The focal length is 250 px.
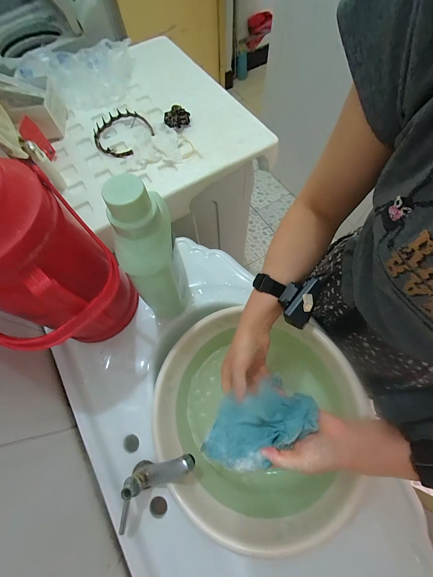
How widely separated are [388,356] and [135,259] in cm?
38.8

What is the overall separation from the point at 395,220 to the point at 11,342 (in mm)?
421

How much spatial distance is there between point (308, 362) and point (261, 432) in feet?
0.593

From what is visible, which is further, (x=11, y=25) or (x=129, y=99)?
(x=11, y=25)

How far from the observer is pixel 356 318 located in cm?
38.0

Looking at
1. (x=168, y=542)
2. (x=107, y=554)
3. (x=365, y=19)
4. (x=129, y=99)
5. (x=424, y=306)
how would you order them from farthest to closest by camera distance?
(x=129, y=99), (x=168, y=542), (x=107, y=554), (x=424, y=306), (x=365, y=19)

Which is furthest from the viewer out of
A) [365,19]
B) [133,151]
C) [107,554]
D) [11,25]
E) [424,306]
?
[11,25]

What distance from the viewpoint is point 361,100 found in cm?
20.3

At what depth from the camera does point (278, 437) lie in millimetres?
324

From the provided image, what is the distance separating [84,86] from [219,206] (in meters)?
0.503

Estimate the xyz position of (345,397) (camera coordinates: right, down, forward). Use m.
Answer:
(0.220, 0.186, 0.421)

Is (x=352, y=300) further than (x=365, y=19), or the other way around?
(x=352, y=300)

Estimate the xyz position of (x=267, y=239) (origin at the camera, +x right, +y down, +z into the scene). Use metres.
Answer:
(0.316, -0.303, 1.533)

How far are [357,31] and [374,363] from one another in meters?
0.406

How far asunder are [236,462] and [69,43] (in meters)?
1.374

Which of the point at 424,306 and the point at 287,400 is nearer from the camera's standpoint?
the point at 424,306

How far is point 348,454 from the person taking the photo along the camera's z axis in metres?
0.279

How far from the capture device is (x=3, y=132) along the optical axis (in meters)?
0.390

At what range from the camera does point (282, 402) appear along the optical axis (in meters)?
0.347

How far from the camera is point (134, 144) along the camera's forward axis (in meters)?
0.619

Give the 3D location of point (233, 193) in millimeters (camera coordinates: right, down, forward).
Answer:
(49, -275, 720)

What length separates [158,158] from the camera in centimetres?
60.8

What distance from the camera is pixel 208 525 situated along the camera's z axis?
0.345 m
